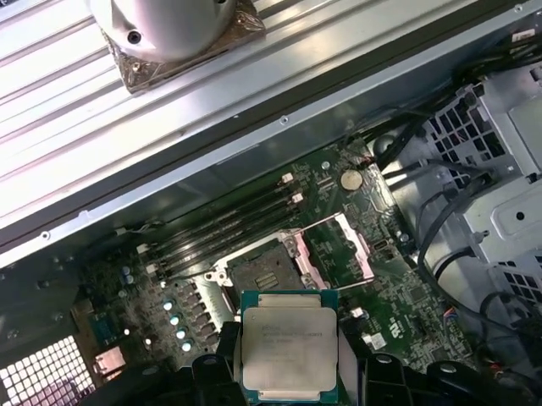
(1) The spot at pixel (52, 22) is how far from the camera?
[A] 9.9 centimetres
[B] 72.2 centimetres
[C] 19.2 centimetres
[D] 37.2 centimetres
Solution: D
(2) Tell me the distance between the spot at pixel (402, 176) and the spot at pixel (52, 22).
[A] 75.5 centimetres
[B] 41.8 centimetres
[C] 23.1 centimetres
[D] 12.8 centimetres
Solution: B
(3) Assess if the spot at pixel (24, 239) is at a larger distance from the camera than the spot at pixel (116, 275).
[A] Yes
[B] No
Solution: B
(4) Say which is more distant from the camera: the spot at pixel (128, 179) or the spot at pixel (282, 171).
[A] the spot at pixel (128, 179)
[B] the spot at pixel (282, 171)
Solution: B
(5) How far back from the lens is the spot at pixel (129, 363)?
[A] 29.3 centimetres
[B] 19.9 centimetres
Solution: A
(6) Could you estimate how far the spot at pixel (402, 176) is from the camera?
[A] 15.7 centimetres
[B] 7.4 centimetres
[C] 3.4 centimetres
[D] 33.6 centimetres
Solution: D
